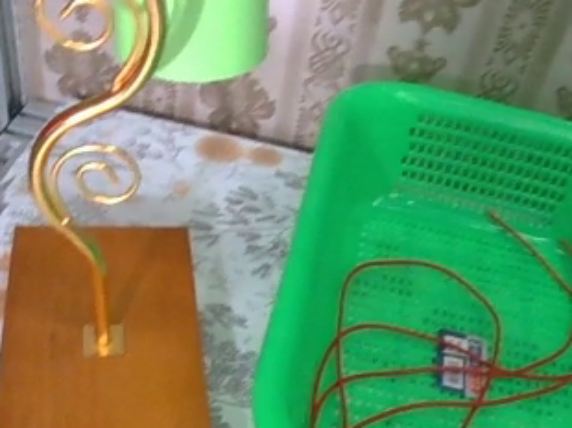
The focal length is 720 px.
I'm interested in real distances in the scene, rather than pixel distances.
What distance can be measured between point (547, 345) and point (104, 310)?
1.014 feet

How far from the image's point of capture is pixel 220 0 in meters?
0.35

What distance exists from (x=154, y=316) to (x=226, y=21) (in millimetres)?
192

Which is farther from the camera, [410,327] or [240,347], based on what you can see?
[410,327]

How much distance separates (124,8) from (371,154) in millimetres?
283

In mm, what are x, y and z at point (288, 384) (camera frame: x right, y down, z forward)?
(1, 82, 338)

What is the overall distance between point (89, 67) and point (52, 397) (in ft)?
1.15

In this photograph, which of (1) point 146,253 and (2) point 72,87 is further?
(2) point 72,87

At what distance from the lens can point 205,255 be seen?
1.742 feet

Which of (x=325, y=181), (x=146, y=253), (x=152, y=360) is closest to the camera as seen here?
(x=152, y=360)

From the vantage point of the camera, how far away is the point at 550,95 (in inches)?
23.70

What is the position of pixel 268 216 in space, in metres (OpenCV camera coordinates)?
(-0.014, 0.003, 0.577)

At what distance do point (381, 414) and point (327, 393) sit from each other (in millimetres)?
35

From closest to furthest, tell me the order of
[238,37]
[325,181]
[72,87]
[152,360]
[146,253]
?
[238,37] → [152,360] → [325,181] → [146,253] → [72,87]

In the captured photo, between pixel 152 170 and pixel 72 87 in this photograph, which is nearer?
pixel 152 170

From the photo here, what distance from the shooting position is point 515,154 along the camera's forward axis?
0.57 metres

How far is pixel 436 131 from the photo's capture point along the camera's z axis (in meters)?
0.57

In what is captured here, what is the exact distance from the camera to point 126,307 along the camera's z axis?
45.7 cm

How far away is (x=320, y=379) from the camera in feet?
1.46

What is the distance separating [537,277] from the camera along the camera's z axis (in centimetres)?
56.3

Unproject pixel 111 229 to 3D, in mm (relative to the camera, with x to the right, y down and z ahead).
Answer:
(-123, 12, 509)

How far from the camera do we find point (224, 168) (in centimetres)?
61.6

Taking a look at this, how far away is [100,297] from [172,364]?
0.06 metres
